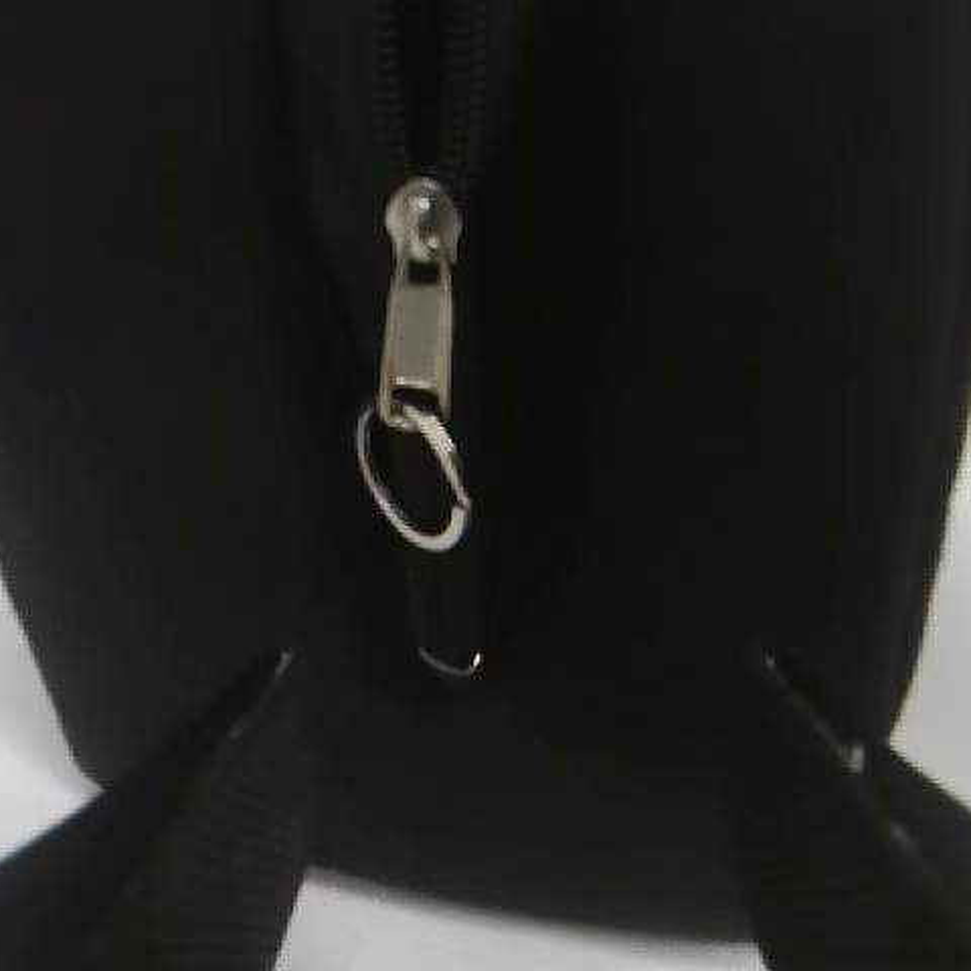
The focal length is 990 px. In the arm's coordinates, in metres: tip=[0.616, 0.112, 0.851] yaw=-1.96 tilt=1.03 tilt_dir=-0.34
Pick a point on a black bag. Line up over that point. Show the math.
Black bag: at (704, 365)
Going straight down, the gripper lands at: (555, 905)
Error right in the picture ≈ 0.025 m
Error up in the picture ≈ 0.040 m
Picture right, in the arm's axes = (cos(yaw), sin(yaw)) = (cos(-1.96), sin(-1.96)) = (-0.379, -0.925)
Picture up, in the arm's axes = (-sin(yaw), cos(yaw)) = (0.925, -0.379)
Move = error right × picture right + error up × picture up = 0.025 × (-0.379, -0.925) + 0.040 × (0.925, -0.379) = (0.028, -0.038) m
Goal = tip + move = (0.616, 0.112) + (0.028, -0.038) = (0.644, 0.074) m
Length of the move = √(0.028² + (-0.038)²) = 0.047 m
Lined up to begin with (within 0.02 m)? 0.047 ≥ 0.02, so no
